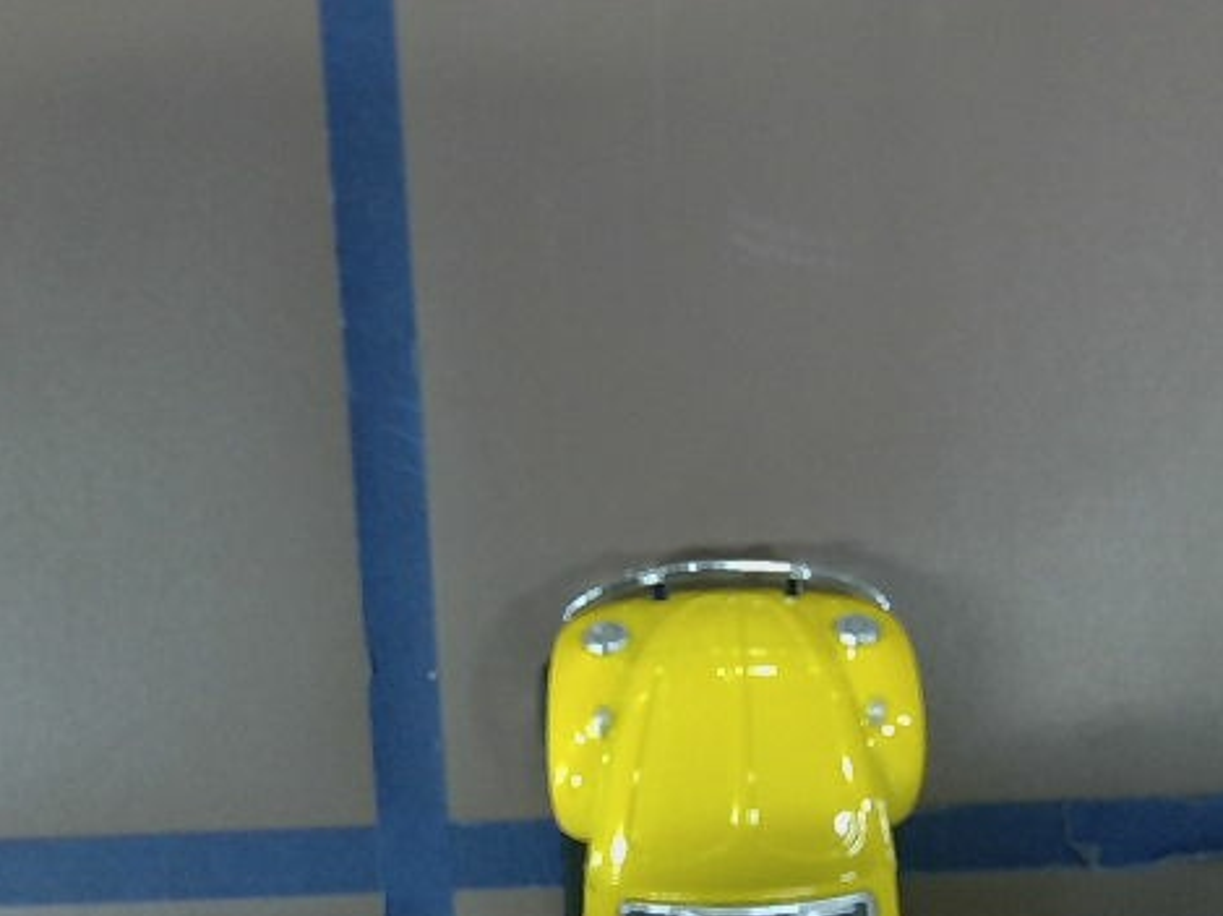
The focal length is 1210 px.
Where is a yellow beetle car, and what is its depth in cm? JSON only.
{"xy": [734, 705], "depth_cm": 14.3}
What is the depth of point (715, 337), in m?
0.17
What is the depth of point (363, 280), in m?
0.17
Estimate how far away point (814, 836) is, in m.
0.14
